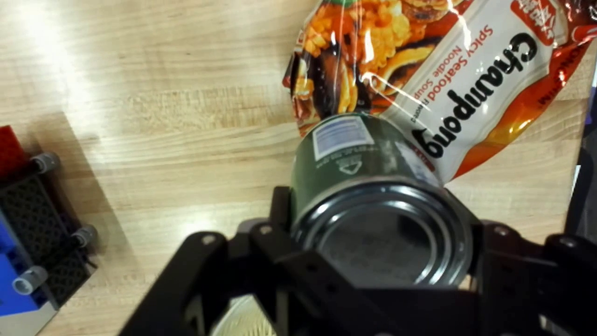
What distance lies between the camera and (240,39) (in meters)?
0.201

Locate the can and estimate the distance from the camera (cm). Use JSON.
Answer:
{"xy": [347, 160], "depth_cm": 13.4}

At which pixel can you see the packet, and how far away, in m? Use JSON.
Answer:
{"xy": [471, 94], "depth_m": 0.170}

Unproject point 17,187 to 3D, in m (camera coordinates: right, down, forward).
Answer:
(-0.165, 0.011, 0.200)

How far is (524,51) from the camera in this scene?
0.164 meters

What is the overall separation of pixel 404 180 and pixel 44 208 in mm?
219

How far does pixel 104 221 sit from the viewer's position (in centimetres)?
24.1

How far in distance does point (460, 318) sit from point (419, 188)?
47 mm

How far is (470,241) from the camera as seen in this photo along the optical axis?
0.422 ft

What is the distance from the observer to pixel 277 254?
10.5 centimetres

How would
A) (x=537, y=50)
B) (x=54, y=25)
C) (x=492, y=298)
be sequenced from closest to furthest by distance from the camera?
(x=492, y=298) → (x=537, y=50) → (x=54, y=25)

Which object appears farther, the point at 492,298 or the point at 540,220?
the point at 540,220

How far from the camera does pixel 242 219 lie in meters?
0.241

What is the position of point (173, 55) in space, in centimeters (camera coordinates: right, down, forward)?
(-7.5, -6.7, 20.4)

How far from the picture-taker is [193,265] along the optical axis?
0.099 meters

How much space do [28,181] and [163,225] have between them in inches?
3.27

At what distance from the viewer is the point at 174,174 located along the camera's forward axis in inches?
9.04

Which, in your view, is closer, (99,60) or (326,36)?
(326,36)
